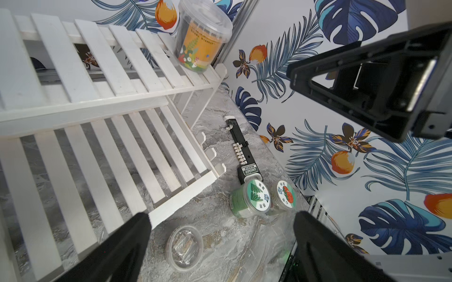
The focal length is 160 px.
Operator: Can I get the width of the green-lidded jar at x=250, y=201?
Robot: 4.4 in
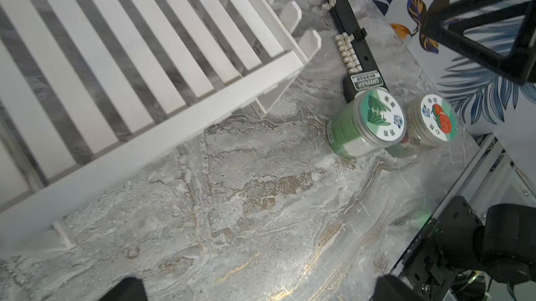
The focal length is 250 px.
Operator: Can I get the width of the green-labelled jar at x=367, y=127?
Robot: 3.0 in
